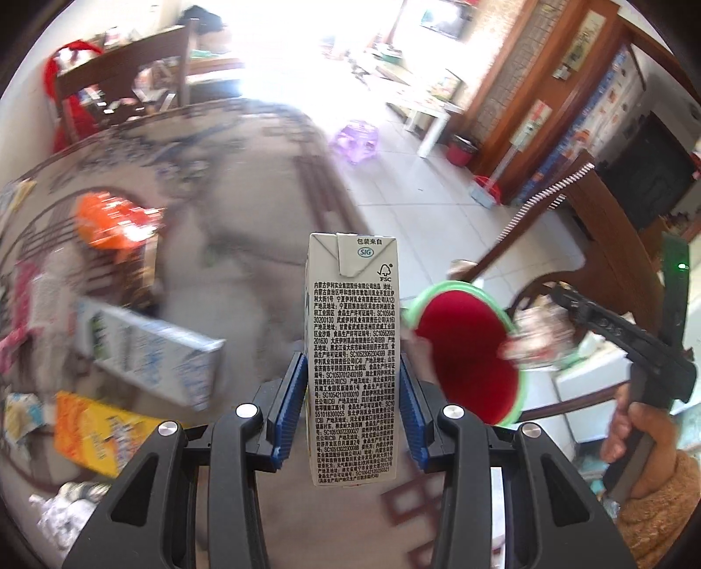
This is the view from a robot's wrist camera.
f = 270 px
The depth of point 421,133 is 210.4 cm.
When point 468,77 and point 392,319 are compared by distance to the camera, the closer is point 392,319.
For point 325,293 versus point 192,284, the deeper object is point 192,284.
The distance from the camera to point 512,406 comes out to 34.0 cm.
By my estimate, point 522,278 is 153.9 cm from the camera.
